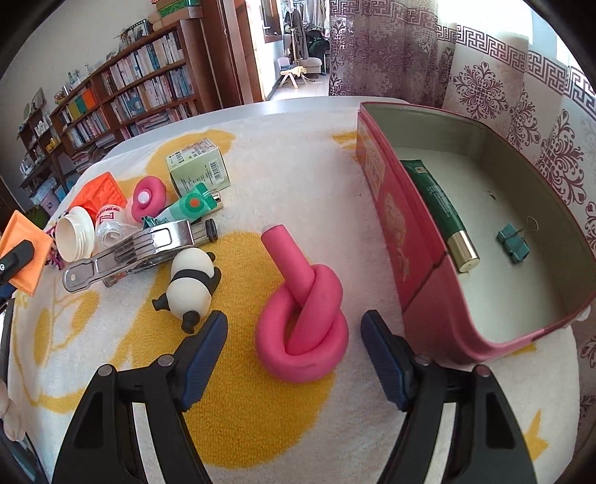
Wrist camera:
Question: Tell me how much more distant pixel (262,298) is than pixel (302,379).
1: 0.193 meters
2: 0.045 meters
3: 0.093 meters
4: 0.021 meters
Answer: 2

Question: Which lies at a shorter distance from the camera: pixel (292,390) or pixel (468,154)?
1: pixel (468,154)
2: pixel (292,390)
Answer: 2

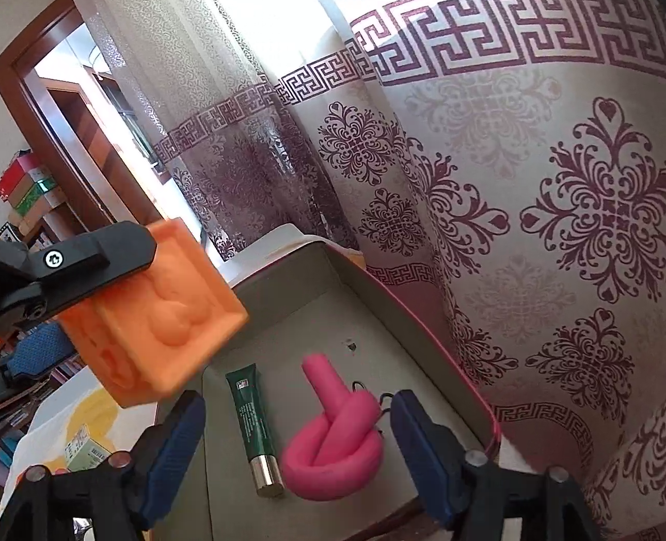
Question: Tell me how much more distant pixel (136,211) is than pixel (288,39).
1: 3.948 meters
2: 1.838 meters
Answer: 2

Question: Which lies at a shorter distance from the camera: pixel (251,484) or pixel (227,98)?
1: pixel (227,98)
2: pixel (251,484)
Answer: 2

